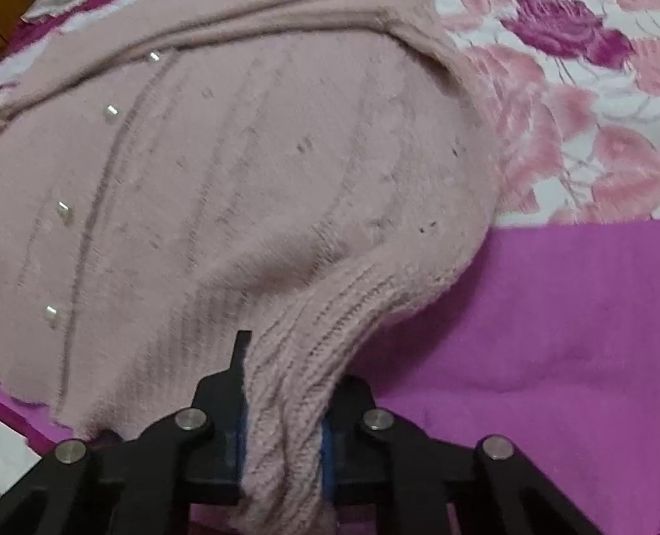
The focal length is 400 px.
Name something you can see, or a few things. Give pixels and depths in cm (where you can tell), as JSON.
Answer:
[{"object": "pink cardigan", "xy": [230, 163], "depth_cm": 17.5}, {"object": "bed", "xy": [614, 291]}]

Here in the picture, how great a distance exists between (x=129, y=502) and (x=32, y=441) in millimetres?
184

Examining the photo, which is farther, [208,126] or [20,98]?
[20,98]

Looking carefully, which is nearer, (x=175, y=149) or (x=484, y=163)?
(x=484, y=163)

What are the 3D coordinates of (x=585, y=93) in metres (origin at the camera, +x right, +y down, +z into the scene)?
(0.129, -0.081, 0.149)

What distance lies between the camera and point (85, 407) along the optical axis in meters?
0.15

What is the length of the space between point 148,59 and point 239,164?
16.5 cm

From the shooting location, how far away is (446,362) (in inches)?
4.94

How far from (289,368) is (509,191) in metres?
0.11

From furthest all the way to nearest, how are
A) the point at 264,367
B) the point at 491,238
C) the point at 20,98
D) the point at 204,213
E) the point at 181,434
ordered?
the point at 20,98 > the point at 204,213 > the point at 491,238 > the point at 264,367 > the point at 181,434

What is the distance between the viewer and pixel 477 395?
11.9 cm

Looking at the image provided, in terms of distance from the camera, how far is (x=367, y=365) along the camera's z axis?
0.13 metres

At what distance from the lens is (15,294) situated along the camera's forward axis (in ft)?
0.59

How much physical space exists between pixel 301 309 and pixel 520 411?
81 mm

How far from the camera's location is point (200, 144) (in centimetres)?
18.6

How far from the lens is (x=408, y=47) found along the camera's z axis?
19.0 centimetres

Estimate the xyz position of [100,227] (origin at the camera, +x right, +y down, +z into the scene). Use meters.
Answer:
(-0.120, -0.020, 0.180)

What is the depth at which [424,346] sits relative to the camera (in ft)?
0.42
